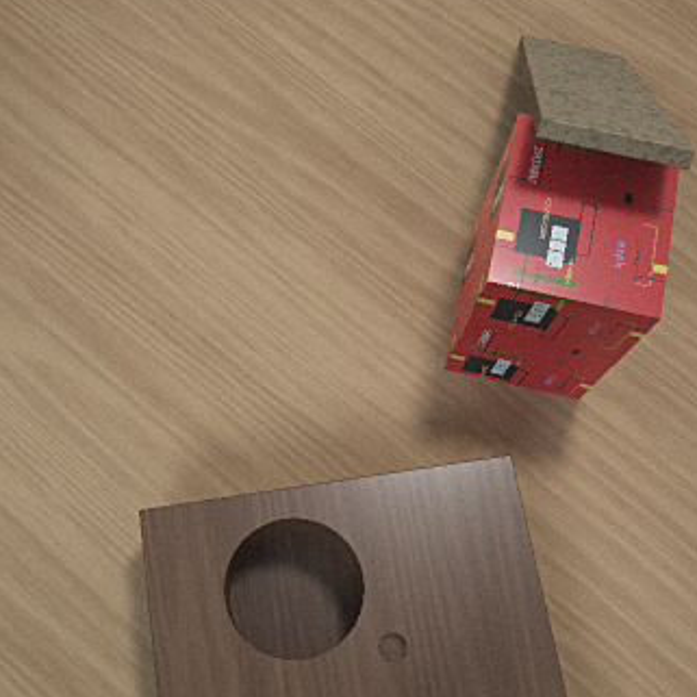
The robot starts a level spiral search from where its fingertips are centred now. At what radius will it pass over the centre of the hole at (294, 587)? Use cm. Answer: 5 cm
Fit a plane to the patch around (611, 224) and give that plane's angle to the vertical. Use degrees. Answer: 90 deg
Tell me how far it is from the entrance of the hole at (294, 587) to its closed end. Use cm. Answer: 3 cm
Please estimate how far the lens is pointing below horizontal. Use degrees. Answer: 68 deg
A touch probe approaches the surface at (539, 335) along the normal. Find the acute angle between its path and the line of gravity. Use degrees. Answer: 90 deg
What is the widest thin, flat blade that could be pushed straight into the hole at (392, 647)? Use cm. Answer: 1 cm
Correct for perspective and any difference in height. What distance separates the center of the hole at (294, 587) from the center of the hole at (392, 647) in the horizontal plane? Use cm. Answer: 4 cm
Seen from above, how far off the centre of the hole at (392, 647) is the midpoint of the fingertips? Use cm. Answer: 3 cm
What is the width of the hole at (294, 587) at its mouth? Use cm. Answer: 5 cm
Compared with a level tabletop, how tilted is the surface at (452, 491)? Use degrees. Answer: 0 deg
